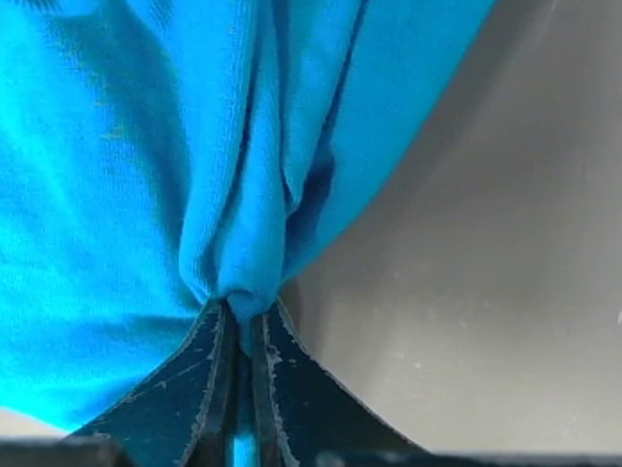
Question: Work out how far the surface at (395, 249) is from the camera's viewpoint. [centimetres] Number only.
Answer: 13.9

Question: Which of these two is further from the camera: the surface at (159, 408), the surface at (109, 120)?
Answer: surface at (109, 120)

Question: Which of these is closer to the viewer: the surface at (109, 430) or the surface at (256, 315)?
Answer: surface at (109, 430)

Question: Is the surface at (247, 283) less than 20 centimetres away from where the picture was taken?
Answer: Yes.

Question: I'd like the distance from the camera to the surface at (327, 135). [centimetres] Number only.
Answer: 11.9

